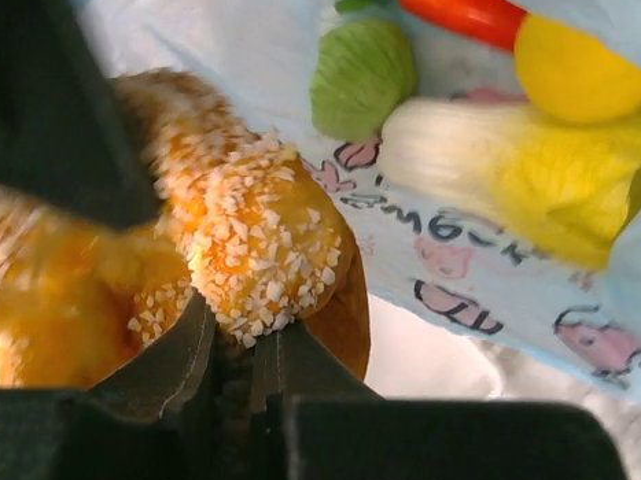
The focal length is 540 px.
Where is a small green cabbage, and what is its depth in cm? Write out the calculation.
Pixel: (365, 74)
Opposite edges: (363, 18), (363, 140)
Size in pixels = 140 - 18 = 122 px
Physical size ~ 9.2 cm
Depth = focal length * physical size / size in pixels = 540 * 9.2 / 122 = 40.7 cm
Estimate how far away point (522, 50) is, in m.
0.295
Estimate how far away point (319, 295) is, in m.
0.116
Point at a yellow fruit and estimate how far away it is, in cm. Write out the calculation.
Pixel: (575, 80)
Opposite edges: (515, 48), (638, 109)
Size in pixels = sqrt((638 - 515)**2 + (109 - 48)**2) = 137 px
Physical size ~ 7.0 cm
Depth = focal length * physical size / size in pixels = 540 * 7.0 / 137 = 27.6 cm
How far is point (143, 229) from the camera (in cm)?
13.0
